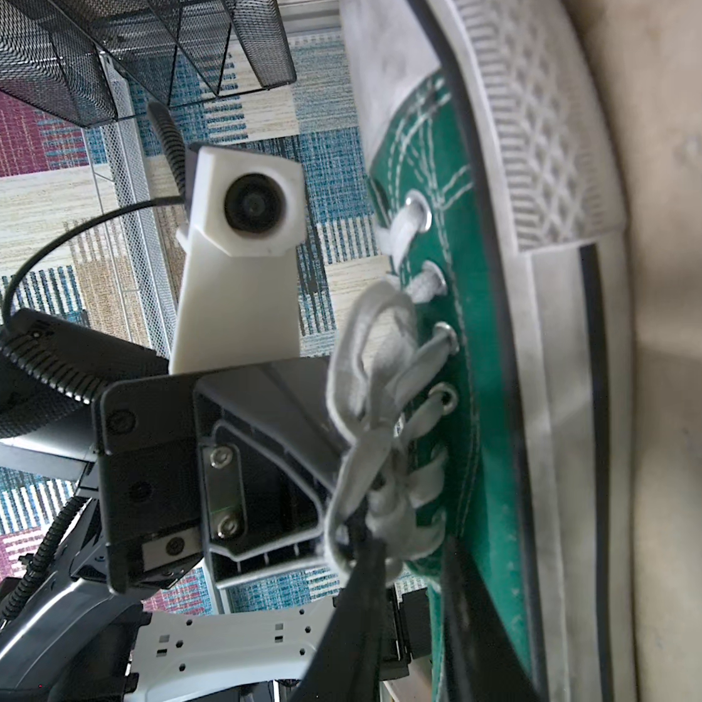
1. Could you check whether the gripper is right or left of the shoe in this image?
left
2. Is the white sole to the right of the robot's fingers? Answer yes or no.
yes
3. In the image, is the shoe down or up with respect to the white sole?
down
